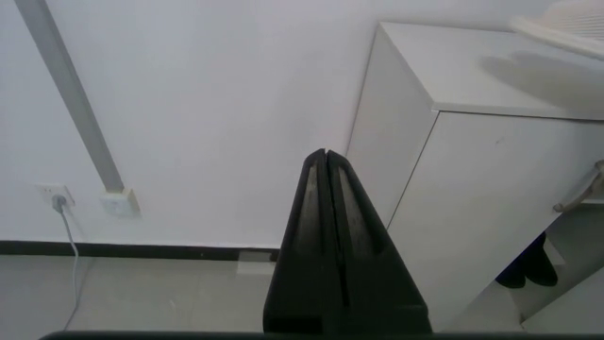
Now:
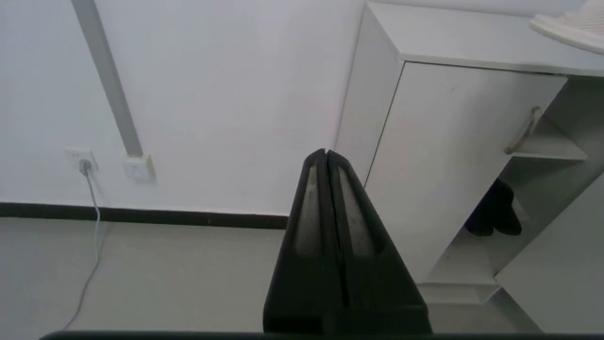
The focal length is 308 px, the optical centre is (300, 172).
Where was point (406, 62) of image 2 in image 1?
[441, 112]
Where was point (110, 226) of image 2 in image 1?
[92, 261]
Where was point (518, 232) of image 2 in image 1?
[554, 283]
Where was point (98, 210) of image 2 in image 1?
[75, 246]
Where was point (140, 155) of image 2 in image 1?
[120, 190]
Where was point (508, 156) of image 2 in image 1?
[557, 213]
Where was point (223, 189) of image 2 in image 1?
[215, 223]
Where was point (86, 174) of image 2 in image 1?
[60, 210]
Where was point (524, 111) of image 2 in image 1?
[585, 165]
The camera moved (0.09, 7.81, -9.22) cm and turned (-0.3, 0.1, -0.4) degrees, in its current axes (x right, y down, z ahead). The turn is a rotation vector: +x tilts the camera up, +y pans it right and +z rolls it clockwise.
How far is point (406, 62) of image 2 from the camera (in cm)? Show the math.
Same point in image 1: (441, 112)
Lens distortion: small
Without the rotation = (441, 112) rotated by (0.3, -0.1, 0.4) degrees = (441, 111)
Parallax in y = 111 - 62 = 49 px
Pixels from centre = 111 - 172 = -61 px
Depth = (focal length * move down - pixels from centre * move ahead) / parallax = (308 * 7.81 - (-61) * (-9.22)) / 49 = (2405.48 - 562.42) / 49 = 1843.06 / 49 = 37.6 cm
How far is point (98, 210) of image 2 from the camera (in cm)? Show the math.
Same point in image 1: (75, 246)
Lens distortion: small
Without the rotation = (75, 246) rotated by (0.3, -0.1, 0.4) degrees = (74, 243)
Parallax in y = 243 - 210 = 33 px
Pixels from centre = 243 - 172 = 71 px
Depth = (focal length * move down - pixels from centre * move ahead) / parallax = (308 * 7.81 - 71 * (-9.22)) / 33 = (2405.48 - (-654.62)) / 33 = 3060.1 / 33 = 92.7 cm
